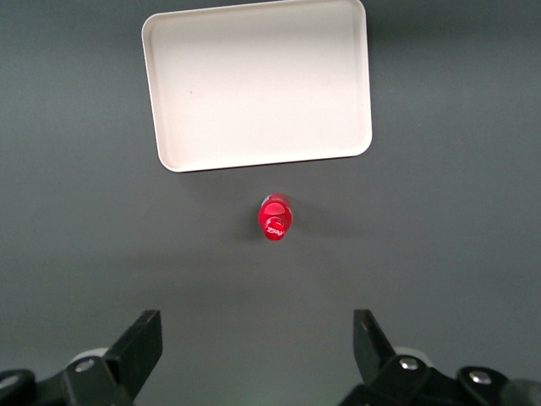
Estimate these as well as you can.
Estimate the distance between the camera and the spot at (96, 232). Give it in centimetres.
The distance between the lens and the spot at (96, 232) is 59.8 cm.

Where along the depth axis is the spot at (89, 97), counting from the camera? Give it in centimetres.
In camera coordinates, the spot at (89, 97) has a depth of 56.0 cm.

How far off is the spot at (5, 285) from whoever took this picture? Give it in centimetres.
The photo places the spot at (5, 285) at a depth of 61.7 cm.

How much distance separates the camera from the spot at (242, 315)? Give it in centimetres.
The spot at (242, 315) appears at a camera distance of 62.3 cm.

